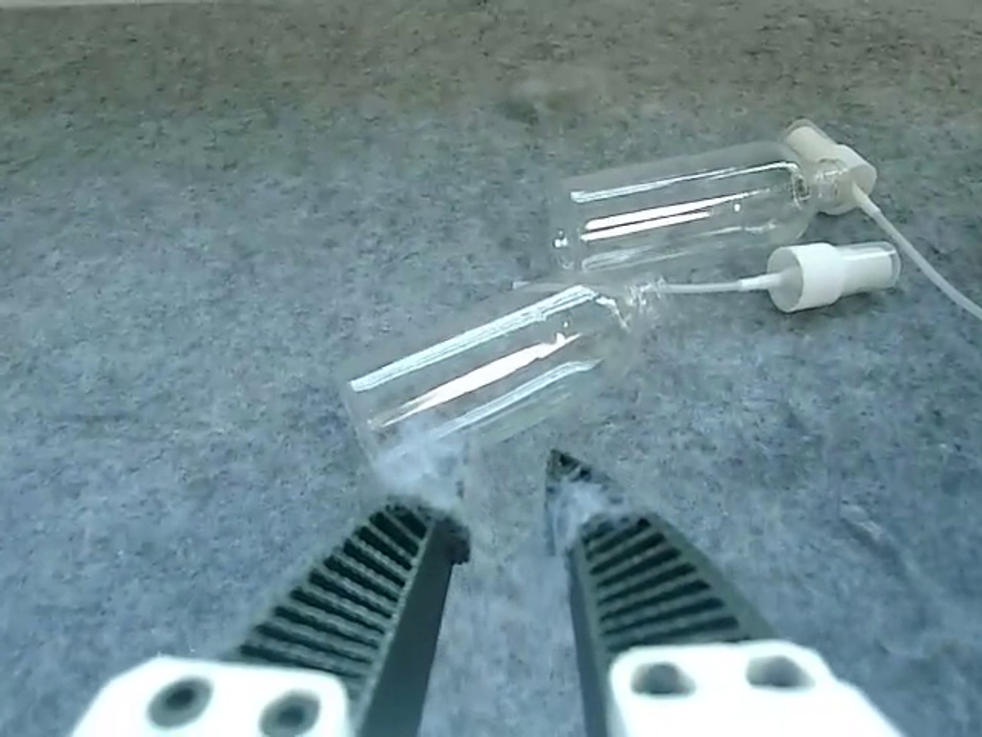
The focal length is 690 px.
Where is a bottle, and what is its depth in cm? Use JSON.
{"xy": [616, 234], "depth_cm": 27.6}
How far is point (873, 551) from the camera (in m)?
0.201
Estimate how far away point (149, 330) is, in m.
0.266
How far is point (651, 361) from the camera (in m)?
0.246
